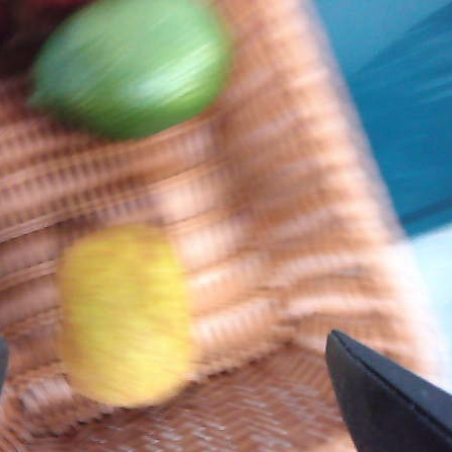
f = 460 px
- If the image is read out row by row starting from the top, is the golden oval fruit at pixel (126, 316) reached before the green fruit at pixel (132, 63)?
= no
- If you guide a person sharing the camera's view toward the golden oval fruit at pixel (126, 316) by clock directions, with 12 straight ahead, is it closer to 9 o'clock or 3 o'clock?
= 9 o'clock
